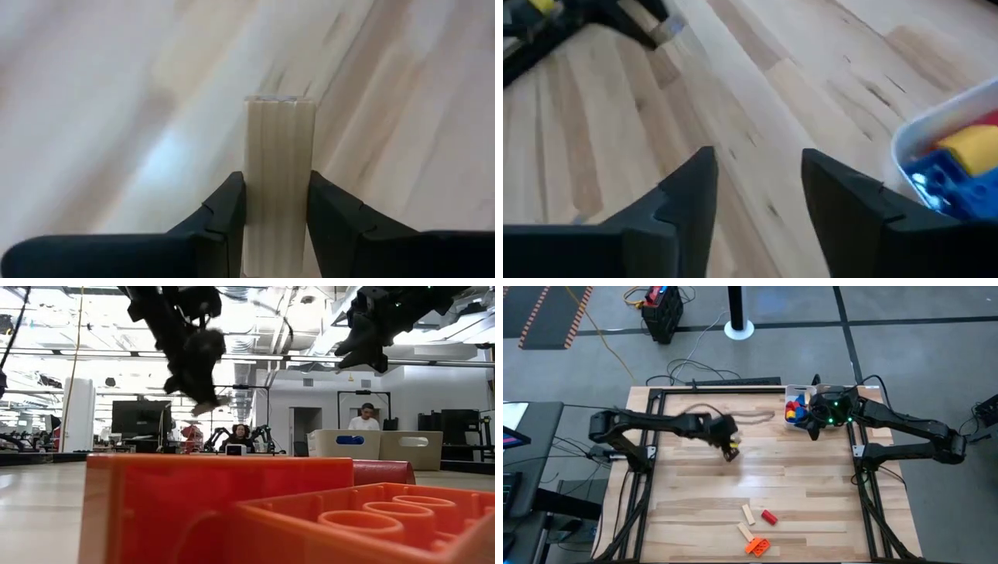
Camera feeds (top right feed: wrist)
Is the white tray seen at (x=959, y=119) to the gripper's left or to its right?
Right, I think.
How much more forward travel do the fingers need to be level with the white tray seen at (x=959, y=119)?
Looks like 11.5 cm.
